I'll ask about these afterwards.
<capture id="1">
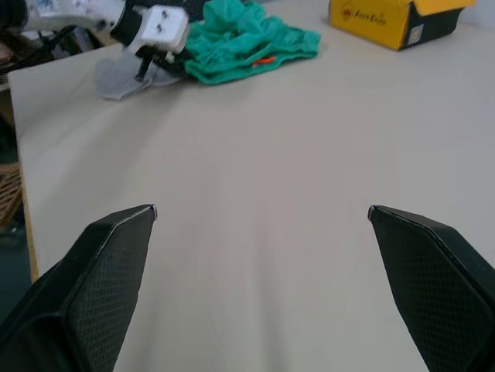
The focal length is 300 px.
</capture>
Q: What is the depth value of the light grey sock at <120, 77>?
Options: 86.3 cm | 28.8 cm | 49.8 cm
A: 49.8 cm
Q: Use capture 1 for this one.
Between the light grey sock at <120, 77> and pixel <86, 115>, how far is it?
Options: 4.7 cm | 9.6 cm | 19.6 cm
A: 9.6 cm
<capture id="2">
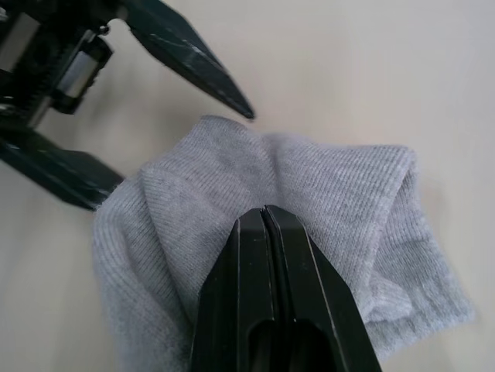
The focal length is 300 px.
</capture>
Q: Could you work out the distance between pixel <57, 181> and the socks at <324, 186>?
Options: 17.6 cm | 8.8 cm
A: 8.8 cm
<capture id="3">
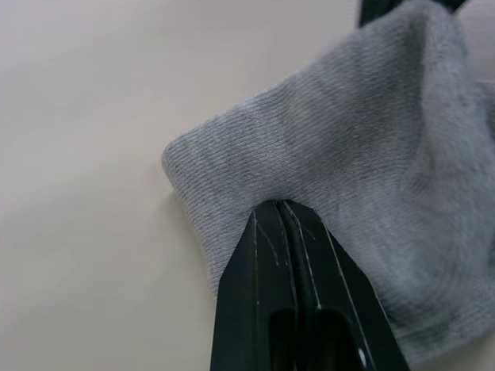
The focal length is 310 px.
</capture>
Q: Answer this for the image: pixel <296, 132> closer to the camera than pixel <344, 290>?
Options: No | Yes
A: No
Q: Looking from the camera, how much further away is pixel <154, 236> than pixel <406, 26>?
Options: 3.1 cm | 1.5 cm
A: 3.1 cm
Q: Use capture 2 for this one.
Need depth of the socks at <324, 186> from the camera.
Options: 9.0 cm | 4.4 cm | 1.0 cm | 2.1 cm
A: 9.0 cm
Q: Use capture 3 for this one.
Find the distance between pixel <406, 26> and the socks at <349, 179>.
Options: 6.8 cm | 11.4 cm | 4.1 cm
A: 4.1 cm
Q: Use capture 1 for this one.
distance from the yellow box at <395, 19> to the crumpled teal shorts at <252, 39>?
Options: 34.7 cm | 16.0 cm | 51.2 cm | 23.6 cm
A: 23.6 cm
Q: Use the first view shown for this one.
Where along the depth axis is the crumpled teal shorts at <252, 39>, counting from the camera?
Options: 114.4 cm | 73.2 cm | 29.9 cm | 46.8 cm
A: 46.8 cm
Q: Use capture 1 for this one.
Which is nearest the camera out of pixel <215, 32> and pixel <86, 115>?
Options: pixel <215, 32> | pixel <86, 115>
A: pixel <86, 115>
